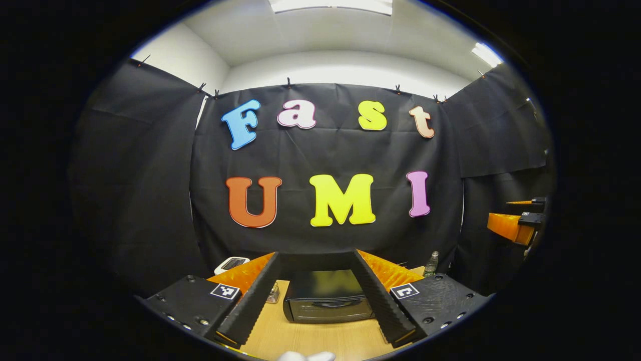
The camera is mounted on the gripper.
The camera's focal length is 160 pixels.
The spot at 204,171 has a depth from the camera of 709 millimeters.
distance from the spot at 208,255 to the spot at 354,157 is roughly 1046 millimeters
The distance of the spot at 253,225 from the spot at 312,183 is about 374 millimeters.
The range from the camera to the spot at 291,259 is 685 millimeters.
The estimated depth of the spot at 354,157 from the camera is 777 millimeters.
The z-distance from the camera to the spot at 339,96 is 799 millimeters.
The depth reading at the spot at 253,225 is 710 millimeters.
